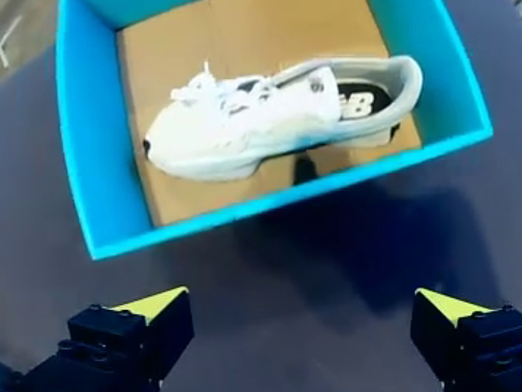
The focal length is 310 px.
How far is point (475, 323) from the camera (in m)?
0.074
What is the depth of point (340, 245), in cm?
37.0
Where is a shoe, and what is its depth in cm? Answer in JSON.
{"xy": [219, 128], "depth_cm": 27.2}
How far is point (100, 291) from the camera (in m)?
0.341
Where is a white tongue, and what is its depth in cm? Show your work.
Position in the image: (310, 93)
Edges: (280, 102), (338, 92)
Size in pixels = sqrt((338 - 280)^2 + (102 - 92)^2) = 59 px
Physical size ≈ 5.1 cm
Distance from the camera = focal length * physical size / size in pixels = 310 * 5.1 / 59 = 26.8 cm
